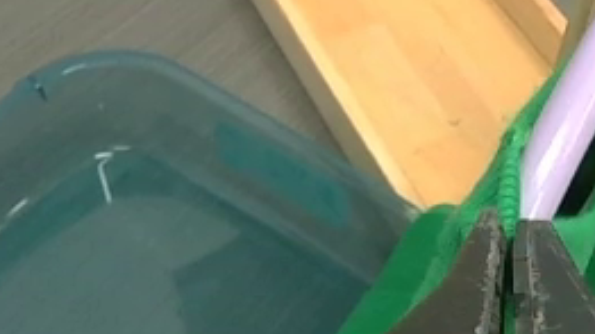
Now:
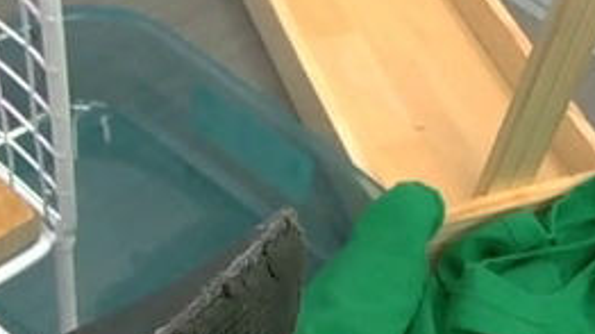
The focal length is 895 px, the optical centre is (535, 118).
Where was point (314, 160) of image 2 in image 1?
[347, 186]
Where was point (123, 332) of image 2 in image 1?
on the gripper
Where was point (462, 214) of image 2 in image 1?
hidden
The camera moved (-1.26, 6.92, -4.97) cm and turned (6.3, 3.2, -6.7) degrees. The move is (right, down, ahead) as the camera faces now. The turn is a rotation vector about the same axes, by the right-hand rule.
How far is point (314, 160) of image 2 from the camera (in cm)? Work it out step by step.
Same point in image 1: (347, 186)
Lens distortion: small
Corrected for the turn = (347, 186) rotated by (-6.3, -3.2, 6.7) degrees = (279, 261)
Disparity in y = 261 − 160 = 101 px
Pixels from centre = 261 − 118 = 143 px
Depth = (focal length × move down − pixels from centre × move ahead) ÷ disparity = (895 × 6.92 − 143 × (-4.97)) ÷ 101 = (6193.4 − (-710.71)) ÷ 101 = 6904.11 ÷ 101 = 68.4 cm
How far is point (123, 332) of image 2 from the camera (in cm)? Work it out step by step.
Same point in image 1: it moves with the camera, so can't triangulate
Depth by eye ≈ 9.6 cm
